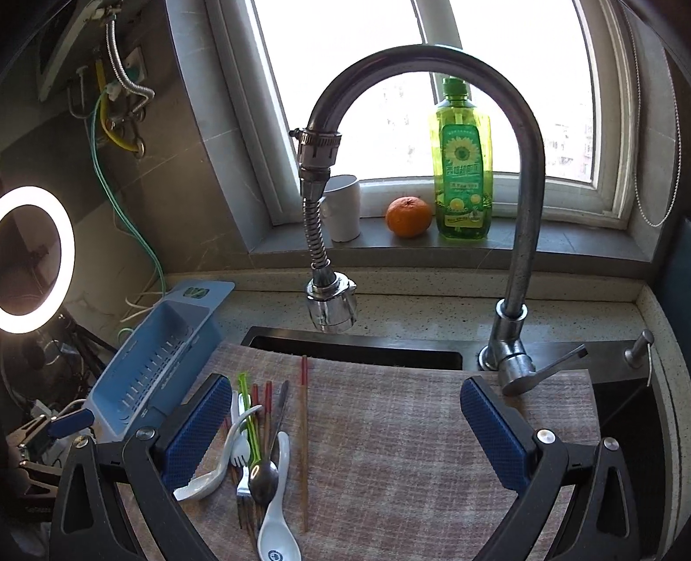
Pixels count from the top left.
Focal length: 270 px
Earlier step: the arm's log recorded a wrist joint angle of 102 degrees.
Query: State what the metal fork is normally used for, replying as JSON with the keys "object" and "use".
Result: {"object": "fork", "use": "picking up and eating food"}
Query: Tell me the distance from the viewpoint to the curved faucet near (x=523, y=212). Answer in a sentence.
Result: I'd say 7.1 in.
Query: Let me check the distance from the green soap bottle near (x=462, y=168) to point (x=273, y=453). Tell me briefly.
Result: ~16.7 in
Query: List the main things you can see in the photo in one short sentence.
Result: A curved metal faucet, a sink, a cloth with utensils on it, a blue plastic basket, a ring light, a white mug, an orange fruit and a green bottle by a window are in view.
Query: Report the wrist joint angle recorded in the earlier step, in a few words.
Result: 102 degrees
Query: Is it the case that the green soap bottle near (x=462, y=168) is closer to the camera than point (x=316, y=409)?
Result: nope
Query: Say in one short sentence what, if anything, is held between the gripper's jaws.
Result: The gripper's jaws are open and hold nothing.
